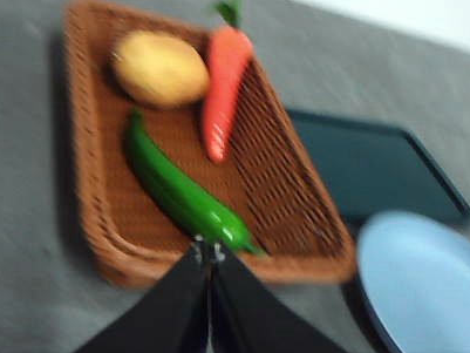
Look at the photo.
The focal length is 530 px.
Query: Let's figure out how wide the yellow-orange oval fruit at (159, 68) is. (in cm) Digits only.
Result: 8.4
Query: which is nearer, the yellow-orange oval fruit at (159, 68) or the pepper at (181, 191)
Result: pepper
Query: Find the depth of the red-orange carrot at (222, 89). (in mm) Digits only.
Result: 475
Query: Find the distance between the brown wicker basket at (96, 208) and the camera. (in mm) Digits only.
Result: 307
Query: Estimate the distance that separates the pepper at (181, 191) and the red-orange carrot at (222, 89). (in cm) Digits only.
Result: 13.1
